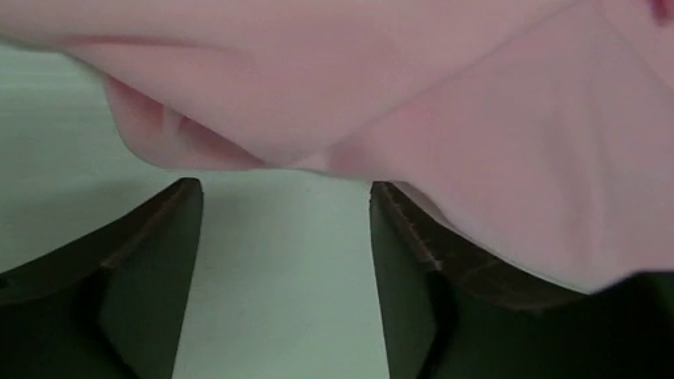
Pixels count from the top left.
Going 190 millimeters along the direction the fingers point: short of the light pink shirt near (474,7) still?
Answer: No.
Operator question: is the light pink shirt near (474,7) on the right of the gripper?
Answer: Yes.
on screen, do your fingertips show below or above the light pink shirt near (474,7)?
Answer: Below.
